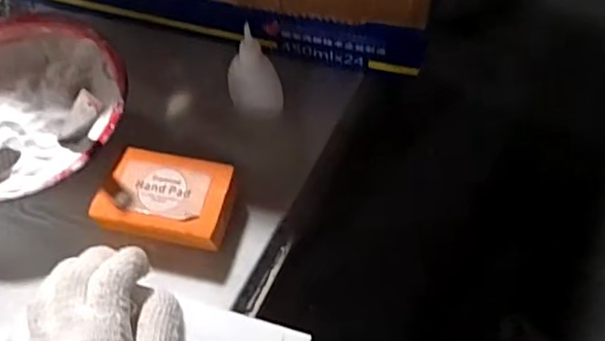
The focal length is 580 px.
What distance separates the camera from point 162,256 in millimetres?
431

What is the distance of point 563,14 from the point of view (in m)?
1.591

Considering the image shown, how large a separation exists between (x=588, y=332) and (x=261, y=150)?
1.023 metres

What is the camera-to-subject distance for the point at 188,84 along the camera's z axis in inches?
20.04

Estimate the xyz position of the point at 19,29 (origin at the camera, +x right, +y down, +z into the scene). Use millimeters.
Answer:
(-230, -115, 488)

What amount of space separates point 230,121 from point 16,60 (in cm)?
18.1

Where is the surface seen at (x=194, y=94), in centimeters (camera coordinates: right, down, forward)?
(-9.2, -6.5, 50.4)

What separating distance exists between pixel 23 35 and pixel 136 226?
20.0 centimetres

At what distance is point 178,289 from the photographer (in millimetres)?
420

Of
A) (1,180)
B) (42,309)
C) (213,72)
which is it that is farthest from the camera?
(213,72)

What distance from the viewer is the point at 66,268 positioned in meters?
0.383

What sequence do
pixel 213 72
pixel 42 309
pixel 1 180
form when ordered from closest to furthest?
pixel 42 309 → pixel 1 180 → pixel 213 72

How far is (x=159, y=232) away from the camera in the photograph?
419 mm

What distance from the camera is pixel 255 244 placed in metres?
0.440

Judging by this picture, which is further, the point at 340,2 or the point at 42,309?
the point at 340,2

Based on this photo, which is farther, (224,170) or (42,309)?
(224,170)

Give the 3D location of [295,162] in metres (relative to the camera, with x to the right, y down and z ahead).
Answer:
(-0.005, -0.006, 0.472)

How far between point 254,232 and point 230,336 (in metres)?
0.084

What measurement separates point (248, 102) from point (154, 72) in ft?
0.345

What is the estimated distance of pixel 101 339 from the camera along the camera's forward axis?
336 mm

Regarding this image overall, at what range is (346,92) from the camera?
501 millimetres

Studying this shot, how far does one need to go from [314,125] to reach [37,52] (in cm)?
23.6
